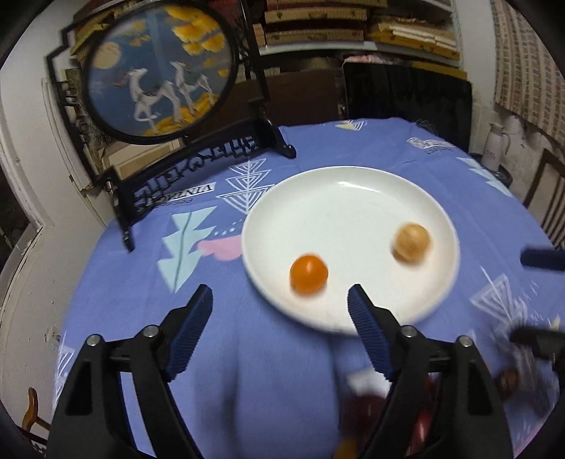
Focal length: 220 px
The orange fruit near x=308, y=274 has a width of 3.6 cm.
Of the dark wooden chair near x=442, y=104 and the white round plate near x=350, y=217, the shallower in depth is the white round plate.
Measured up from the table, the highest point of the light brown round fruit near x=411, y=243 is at 3.8 cm.
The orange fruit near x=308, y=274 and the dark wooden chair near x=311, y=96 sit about 109.1 cm from each other.
